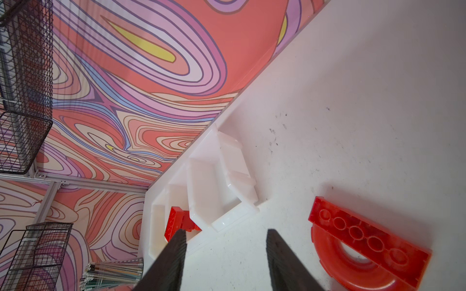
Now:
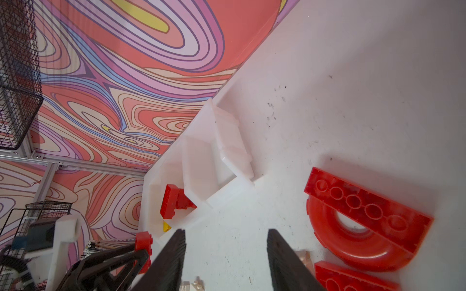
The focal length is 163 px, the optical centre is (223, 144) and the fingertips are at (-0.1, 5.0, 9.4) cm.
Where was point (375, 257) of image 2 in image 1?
[379, 289]
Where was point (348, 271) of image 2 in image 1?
out of view
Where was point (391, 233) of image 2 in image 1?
[393, 266]
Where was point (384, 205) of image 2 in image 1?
[385, 238]
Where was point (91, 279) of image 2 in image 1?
out of view
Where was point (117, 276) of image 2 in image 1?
out of view
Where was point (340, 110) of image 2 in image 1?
[338, 141]
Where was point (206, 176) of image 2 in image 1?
[211, 199]
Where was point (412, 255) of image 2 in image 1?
[414, 289]
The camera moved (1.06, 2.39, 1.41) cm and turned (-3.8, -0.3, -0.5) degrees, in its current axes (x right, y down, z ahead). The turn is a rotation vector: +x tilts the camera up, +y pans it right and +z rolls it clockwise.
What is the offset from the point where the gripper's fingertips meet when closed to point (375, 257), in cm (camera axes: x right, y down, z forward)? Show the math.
Match in image 1: (379, 289)
Lens distortion: small, but non-square pixels can throw off triangulation
Estimated depth ≈ 15.2 cm
Right of the camera ≈ 14.2 cm
Down from the camera ≈ 9.8 cm
Offset = (right, down, depth) − fingertips = (14.2, 9.8, 15.2) − (-0.1, 5.0, 9.4) = (14.3, 4.8, 5.8) cm
Would the fingertips close on that exact spot? no
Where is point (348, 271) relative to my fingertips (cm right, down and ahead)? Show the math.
Match in image 1: out of view, so can't triangulate
Estimated depth ≈ 16.0 cm
Right of the camera ≈ 12.3 cm
Down from the camera ≈ 11.6 cm
Offset = (right, down, depth) − fingertips = (12.3, 11.6, 16.0) − (-0.1, 5.0, 9.4) = (12.4, 6.6, 6.6) cm
Would the fingertips close on that exact spot? no
